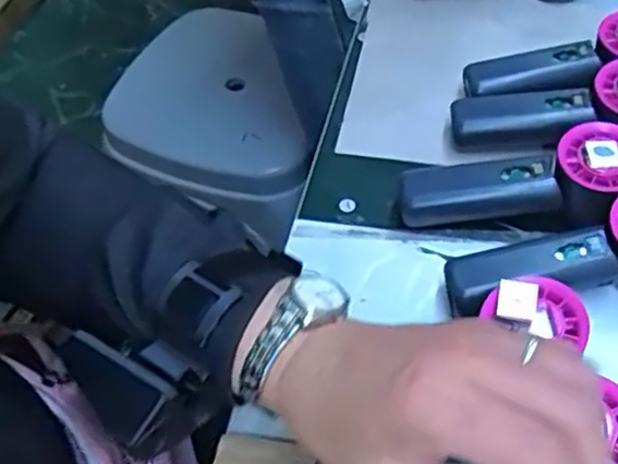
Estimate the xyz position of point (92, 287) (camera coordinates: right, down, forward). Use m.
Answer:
(-0.098, 0.025, 0.368)

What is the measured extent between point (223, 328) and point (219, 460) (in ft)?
0.293

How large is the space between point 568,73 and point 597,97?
3.4 cm

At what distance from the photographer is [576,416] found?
0.247 meters

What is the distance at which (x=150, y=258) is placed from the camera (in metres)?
0.349

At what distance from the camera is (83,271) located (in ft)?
1.216

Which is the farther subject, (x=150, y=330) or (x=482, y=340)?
(x=150, y=330)

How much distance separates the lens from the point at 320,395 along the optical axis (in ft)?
0.977

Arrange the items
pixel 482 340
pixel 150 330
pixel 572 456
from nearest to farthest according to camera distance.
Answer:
1. pixel 572 456
2. pixel 482 340
3. pixel 150 330

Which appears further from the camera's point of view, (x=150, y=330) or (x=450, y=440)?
(x=150, y=330)

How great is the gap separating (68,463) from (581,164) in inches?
12.83

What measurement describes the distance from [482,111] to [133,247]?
25.1 centimetres

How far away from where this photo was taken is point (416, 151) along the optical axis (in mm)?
498

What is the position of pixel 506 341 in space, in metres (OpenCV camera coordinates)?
(0.081, 0.045, 0.282)

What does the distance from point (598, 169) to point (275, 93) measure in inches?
21.63

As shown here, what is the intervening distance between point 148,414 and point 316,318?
0.270ft

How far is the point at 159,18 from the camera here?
1.765 meters

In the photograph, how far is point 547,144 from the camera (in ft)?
1.547

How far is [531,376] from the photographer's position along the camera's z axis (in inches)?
10.25

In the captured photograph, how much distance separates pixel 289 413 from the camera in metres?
0.312

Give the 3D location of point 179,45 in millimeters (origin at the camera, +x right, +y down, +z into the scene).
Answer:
(-172, -263, 1045)

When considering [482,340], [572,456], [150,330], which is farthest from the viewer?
[150,330]
